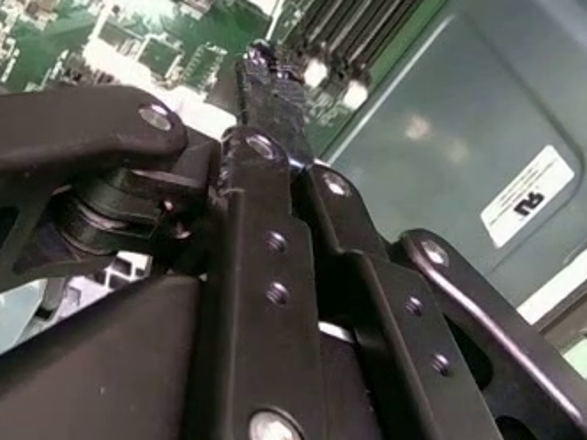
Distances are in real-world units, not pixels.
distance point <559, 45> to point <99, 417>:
19.9 cm.
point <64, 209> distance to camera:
10.7 cm.
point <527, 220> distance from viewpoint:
20.6 cm.
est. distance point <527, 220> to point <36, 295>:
17.0 cm.
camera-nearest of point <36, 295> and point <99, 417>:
Point <99, 417>.
